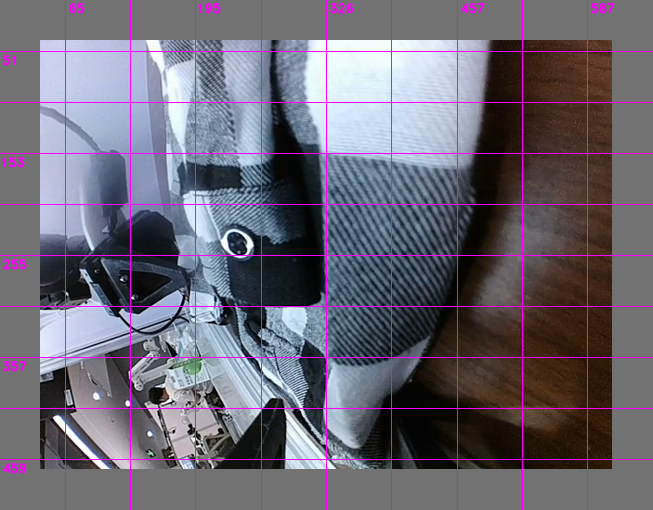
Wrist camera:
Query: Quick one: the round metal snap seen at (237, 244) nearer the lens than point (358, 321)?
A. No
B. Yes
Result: A
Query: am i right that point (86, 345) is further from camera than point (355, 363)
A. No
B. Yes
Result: B
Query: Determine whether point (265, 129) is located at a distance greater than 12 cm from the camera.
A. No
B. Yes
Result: A
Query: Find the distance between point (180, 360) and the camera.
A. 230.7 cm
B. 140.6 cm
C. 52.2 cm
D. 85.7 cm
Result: D
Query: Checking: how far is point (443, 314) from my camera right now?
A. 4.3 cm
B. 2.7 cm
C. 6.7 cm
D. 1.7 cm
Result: C
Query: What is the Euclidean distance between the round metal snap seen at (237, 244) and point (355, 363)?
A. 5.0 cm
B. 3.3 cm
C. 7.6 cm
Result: A
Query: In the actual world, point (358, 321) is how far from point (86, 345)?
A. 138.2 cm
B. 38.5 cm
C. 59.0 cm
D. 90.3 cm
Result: D
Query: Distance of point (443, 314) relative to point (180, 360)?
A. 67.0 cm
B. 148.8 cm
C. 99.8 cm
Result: C
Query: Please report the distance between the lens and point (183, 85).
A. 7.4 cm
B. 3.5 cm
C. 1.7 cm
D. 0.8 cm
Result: A
